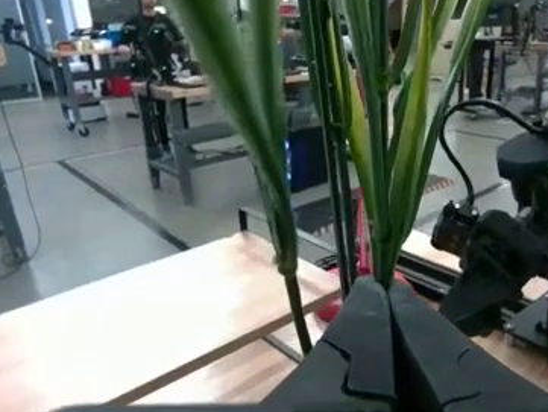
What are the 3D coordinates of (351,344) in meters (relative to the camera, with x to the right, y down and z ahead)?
(0.012, 0.021, 0.073)

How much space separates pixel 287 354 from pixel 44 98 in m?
5.911

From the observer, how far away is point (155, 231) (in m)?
3.337

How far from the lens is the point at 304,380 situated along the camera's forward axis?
0.063m

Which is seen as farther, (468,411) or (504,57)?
(504,57)

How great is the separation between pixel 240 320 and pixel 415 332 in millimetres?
393

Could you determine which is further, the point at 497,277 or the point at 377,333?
the point at 497,277

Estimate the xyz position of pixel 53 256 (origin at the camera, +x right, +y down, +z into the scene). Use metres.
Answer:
(-1.294, 0.303, 3.123)

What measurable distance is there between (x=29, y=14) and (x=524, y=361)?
5.846 m

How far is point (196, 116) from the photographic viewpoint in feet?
14.010

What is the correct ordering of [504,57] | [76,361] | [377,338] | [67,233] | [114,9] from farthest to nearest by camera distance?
[114,9]
[504,57]
[67,233]
[76,361]
[377,338]

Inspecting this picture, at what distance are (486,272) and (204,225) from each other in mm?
2918

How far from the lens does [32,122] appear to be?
18.218ft

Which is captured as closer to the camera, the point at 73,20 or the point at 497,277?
the point at 497,277

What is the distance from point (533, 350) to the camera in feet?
1.939

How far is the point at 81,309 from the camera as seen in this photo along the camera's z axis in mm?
504

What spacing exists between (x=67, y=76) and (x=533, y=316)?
5614mm

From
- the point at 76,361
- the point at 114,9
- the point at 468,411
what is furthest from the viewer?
the point at 114,9

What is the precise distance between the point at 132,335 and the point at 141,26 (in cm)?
355.2

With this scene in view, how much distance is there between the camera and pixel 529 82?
16.583ft

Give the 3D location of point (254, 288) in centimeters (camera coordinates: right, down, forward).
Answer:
(-1.9, 8.4, 51.0)

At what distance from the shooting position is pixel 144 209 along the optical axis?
3642 mm

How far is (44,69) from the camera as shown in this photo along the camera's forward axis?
565.1 centimetres
